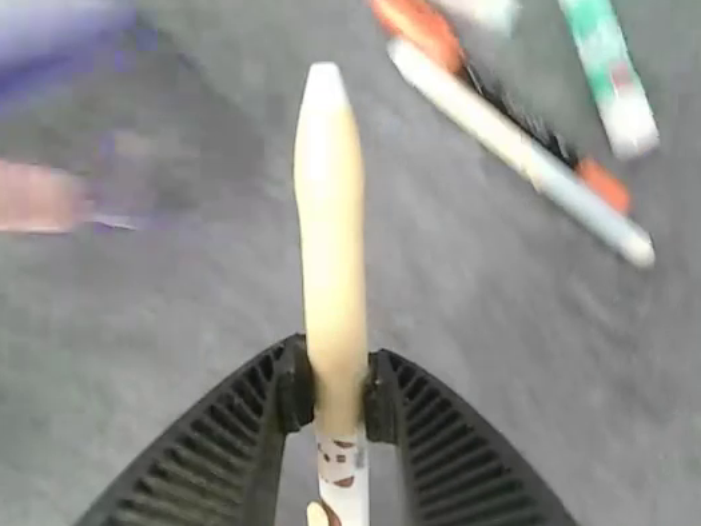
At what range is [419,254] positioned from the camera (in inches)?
10.85

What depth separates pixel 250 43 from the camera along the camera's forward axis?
0.272 meters

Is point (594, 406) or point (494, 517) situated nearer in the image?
point (494, 517)

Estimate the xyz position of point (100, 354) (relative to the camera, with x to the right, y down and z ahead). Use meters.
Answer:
(-0.110, 0.041, 0.274)

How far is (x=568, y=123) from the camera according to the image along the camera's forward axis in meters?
0.275

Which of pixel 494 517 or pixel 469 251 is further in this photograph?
pixel 469 251

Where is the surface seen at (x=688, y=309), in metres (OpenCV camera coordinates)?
(0.159, 0.022, 0.277)

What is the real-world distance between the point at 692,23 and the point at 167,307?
275mm

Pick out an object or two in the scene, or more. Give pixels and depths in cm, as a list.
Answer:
- cream-coloured pen (329, 239): 11.1 cm
- green-and-white stick (598, 44): 25.8 cm
- white pen (518, 150): 27.0 cm
- orange marker (414, 24): 26.7 cm

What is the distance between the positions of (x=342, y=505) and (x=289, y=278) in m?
0.149

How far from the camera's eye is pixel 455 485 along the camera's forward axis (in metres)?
0.090

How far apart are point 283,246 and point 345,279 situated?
0.163 meters

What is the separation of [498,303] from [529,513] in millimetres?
198

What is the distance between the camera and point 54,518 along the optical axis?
0.896ft

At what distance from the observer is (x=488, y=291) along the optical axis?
27.6 centimetres

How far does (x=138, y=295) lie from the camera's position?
0.274 m

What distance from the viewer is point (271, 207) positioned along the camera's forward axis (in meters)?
0.275
